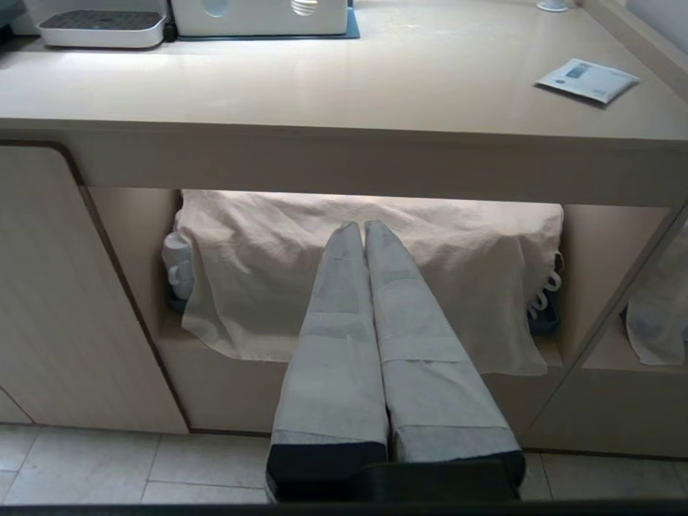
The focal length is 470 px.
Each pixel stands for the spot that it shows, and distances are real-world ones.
Between point 628,347 and point 486,278, what's the distance?
14.0 inches
depth of point 219,398
41.5 inches
Looking at this photo, what's the depth of point 250,277?
35.6 inches
Depth reading at point 628,347?
38.1 inches
Tell me which of point 238,388 and point 486,278 is more distant from the lens.
point 238,388
Which is further into the scene, point 149,425 or point 411,233?
point 149,425
